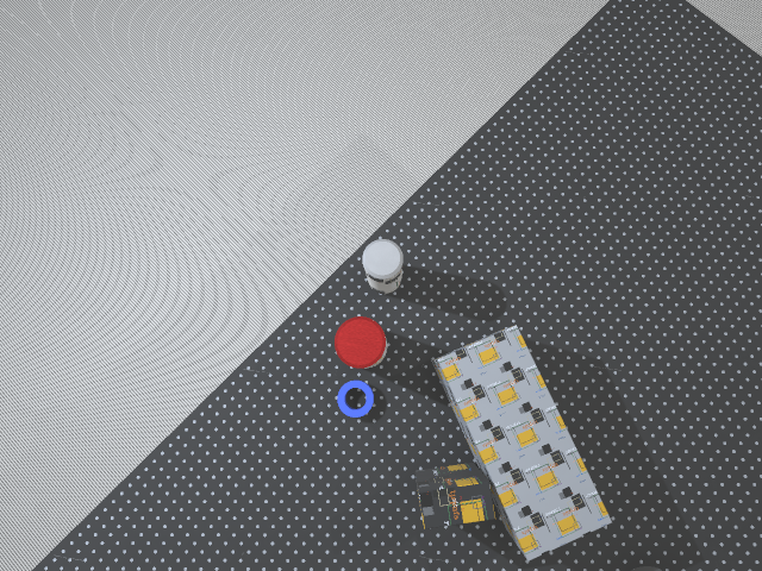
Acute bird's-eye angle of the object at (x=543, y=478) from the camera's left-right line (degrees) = 67
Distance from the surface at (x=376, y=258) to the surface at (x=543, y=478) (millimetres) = 340
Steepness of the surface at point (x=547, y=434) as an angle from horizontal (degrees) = 0
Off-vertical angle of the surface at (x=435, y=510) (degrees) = 90
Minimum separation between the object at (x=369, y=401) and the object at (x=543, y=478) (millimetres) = 99
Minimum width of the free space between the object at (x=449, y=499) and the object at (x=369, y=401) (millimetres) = 108
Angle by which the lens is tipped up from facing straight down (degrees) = 10
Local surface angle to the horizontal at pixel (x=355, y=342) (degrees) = 0
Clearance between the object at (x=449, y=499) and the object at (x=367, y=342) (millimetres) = 161
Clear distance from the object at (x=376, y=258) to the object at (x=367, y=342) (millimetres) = 51
